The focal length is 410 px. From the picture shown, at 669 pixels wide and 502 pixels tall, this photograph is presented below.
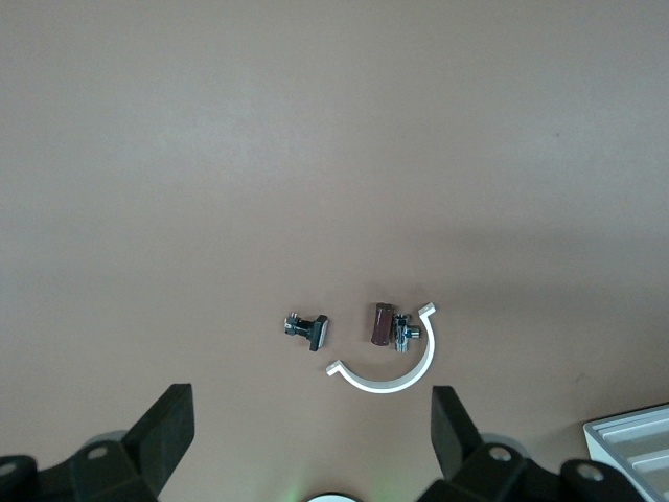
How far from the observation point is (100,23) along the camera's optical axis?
0.581 meters

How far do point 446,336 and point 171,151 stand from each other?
1.682 ft

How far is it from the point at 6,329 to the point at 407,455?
712 mm

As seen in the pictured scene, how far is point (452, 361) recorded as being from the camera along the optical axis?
0.651 metres

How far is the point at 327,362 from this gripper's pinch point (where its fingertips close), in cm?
51.0

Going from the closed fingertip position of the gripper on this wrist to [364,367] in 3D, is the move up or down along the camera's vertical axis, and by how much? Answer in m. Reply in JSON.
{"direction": "down", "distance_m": 0.120}

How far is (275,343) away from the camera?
2.168 ft

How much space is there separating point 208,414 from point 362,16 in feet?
2.201

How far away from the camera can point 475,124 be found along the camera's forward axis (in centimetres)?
58.1

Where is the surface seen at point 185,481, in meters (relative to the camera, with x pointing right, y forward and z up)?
(-0.273, 0.719, -0.405)

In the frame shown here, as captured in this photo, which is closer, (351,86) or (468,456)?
(468,456)

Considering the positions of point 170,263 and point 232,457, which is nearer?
point 170,263

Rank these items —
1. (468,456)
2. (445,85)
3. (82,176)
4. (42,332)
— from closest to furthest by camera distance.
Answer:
(468,456)
(445,85)
(82,176)
(42,332)

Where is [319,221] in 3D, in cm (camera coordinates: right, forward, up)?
(-2.8, 61.9, 5.2)

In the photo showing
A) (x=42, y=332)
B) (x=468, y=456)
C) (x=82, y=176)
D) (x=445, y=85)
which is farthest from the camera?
(x=42, y=332)

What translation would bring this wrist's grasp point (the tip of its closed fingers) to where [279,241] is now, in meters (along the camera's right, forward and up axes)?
(-0.080, 0.464, 0.085)

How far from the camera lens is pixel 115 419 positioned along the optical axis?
2.305 ft

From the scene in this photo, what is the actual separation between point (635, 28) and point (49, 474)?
0.746m

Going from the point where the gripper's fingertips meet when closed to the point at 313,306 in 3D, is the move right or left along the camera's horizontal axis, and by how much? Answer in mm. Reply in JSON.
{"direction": "left", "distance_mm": 29}

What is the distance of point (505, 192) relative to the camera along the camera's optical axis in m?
0.597

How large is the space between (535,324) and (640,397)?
0.214m

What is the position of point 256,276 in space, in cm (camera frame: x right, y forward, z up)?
(-12.8, 64.1, -3.3)

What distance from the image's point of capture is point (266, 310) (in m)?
0.651

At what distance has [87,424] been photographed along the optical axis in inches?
27.84

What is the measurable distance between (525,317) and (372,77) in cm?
43.0

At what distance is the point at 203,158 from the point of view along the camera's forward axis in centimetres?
61.0

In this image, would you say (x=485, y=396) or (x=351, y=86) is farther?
(x=485, y=396)
